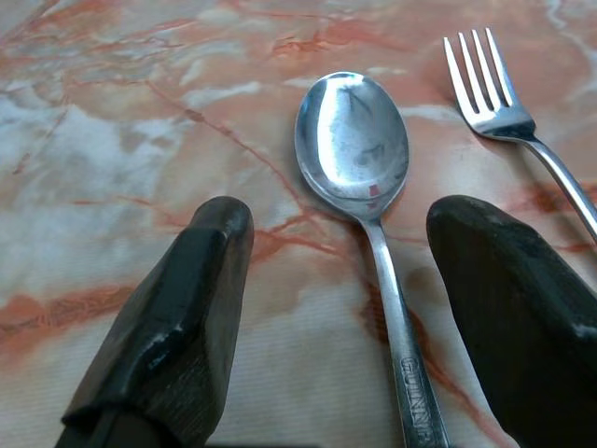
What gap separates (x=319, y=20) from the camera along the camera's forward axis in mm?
198

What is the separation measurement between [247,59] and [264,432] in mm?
164

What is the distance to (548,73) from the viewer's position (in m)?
0.150

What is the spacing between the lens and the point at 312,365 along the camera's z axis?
10.0 cm

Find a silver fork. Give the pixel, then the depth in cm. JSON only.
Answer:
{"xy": [495, 93], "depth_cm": 14.4}

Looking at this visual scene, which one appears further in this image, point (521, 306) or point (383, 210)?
point (383, 210)

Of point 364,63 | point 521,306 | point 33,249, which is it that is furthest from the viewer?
point 364,63

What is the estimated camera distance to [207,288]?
61 mm

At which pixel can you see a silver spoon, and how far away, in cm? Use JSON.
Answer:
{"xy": [353, 139], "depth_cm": 13.3}

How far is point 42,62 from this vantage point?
8.48 inches

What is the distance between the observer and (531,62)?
0.509ft

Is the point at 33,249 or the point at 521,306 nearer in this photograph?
the point at 521,306

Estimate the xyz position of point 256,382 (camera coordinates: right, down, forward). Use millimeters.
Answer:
(-11, 43, 100)

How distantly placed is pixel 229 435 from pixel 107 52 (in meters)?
0.209

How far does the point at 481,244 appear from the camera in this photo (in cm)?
7.4

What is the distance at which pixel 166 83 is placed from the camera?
18.5cm

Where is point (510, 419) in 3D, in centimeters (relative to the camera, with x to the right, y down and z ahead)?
(4.0, 3.8, 7.0)

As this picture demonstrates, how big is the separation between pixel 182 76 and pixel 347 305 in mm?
143

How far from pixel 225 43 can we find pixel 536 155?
157 millimetres
